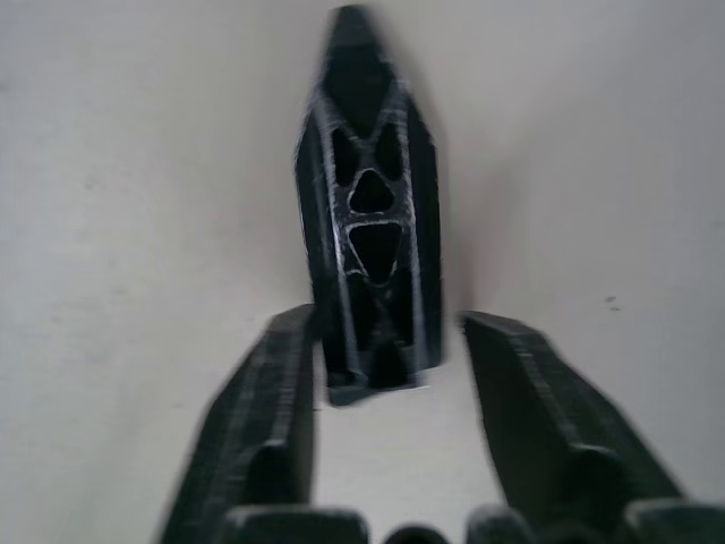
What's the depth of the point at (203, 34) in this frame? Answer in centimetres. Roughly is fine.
9
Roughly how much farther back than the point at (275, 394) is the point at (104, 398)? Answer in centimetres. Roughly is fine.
5
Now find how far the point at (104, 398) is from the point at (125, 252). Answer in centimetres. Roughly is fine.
4
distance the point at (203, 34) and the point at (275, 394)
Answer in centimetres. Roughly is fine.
7
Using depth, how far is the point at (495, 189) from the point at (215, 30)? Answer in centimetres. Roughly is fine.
6
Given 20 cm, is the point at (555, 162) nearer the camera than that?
yes
